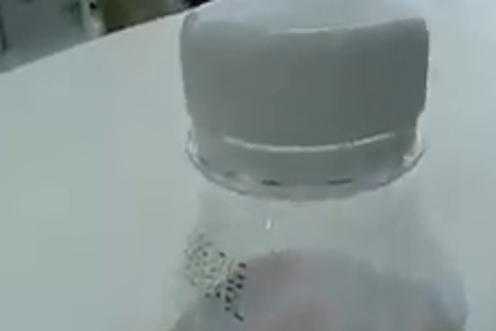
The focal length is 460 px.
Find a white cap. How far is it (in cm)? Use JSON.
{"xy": [303, 77], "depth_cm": 5.1}
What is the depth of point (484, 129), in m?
0.416
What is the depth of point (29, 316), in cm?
23.8
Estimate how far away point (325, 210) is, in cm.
6.2
